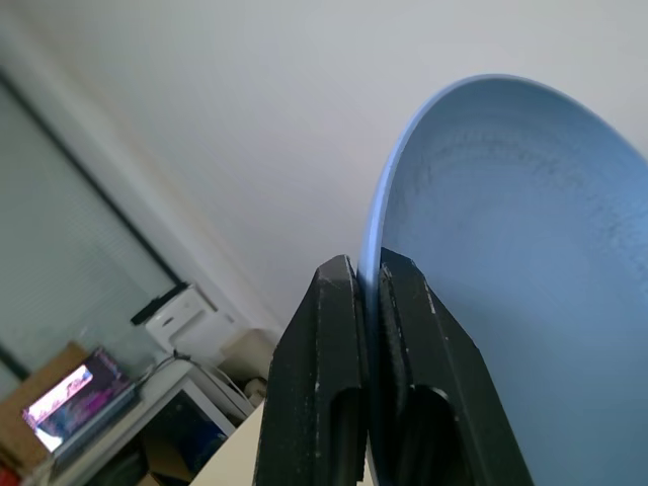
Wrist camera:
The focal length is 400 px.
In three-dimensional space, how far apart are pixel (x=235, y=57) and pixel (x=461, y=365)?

0.899 m.

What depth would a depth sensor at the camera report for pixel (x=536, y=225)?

0.161 m.

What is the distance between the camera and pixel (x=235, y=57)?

0.839 m.

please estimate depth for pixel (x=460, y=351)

0.065 m.

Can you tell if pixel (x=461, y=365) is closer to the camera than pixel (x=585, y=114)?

Yep.

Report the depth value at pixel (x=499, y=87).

0.144 m.

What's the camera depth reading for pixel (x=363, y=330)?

0.068 m.

